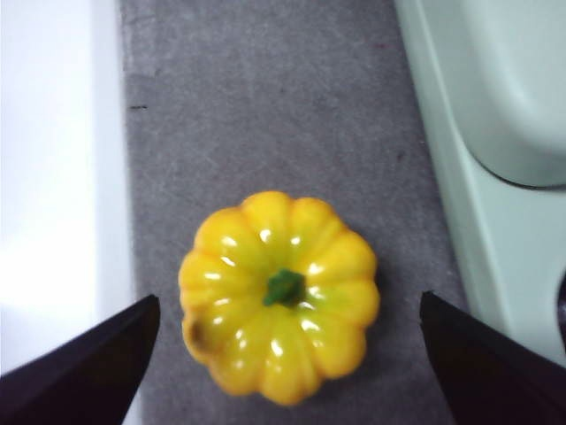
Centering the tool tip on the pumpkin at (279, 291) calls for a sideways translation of 0.5 cm to the left.
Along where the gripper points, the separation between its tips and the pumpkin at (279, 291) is 1.0 cm.
